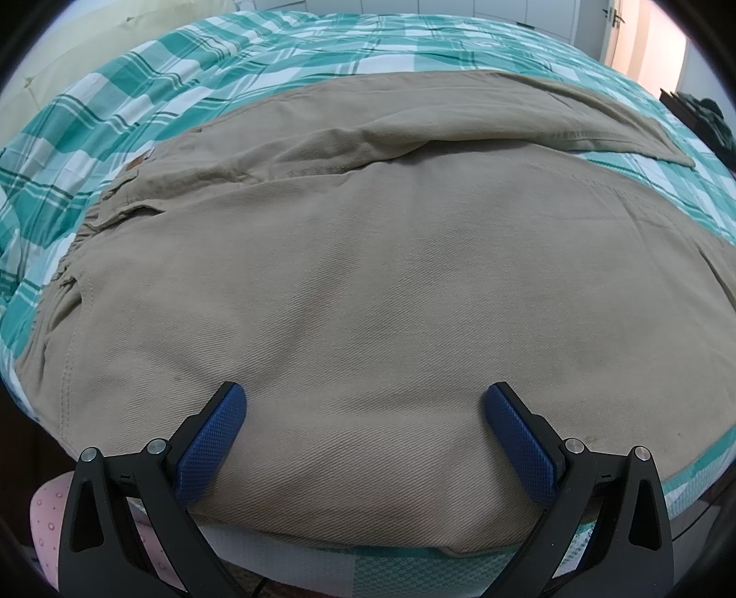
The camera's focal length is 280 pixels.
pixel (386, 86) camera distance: 0.258 m
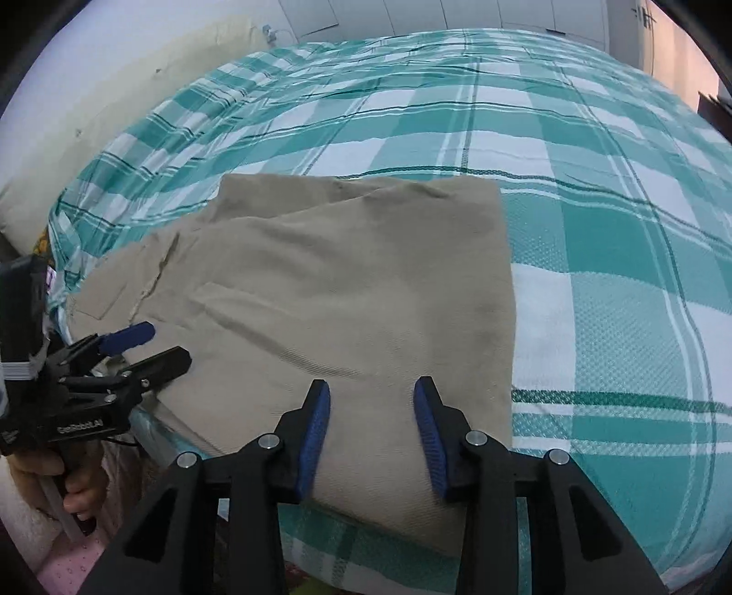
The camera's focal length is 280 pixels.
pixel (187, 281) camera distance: 0.209 m
